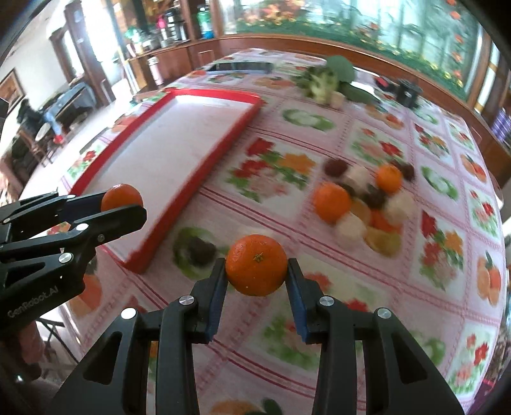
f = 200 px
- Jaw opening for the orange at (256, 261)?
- Maybe 3.4 centimeters.
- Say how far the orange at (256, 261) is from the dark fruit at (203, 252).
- Straight line: 9.2 centimeters.
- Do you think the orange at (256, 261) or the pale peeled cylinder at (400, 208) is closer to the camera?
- The orange, I think.
